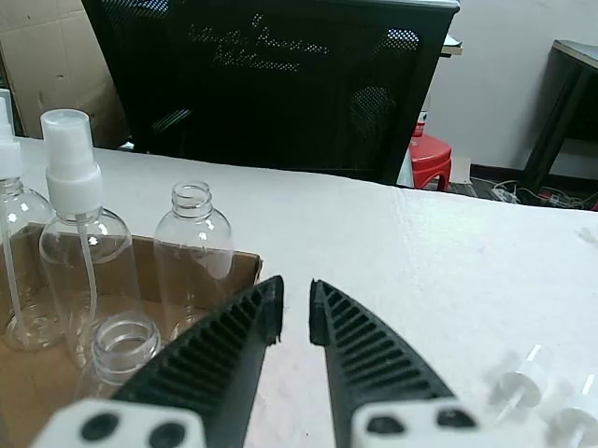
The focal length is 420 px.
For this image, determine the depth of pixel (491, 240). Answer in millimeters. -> Pixel (491, 240) sits about 461 mm away.
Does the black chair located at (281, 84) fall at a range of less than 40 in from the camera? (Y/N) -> Y
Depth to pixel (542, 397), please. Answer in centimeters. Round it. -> Estimated at 29 cm.
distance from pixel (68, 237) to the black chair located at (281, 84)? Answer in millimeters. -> 439 mm
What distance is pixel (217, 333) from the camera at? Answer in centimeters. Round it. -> Roughly 10 cm.
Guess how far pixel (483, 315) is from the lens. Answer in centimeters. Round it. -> Its depth is about 36 cm.
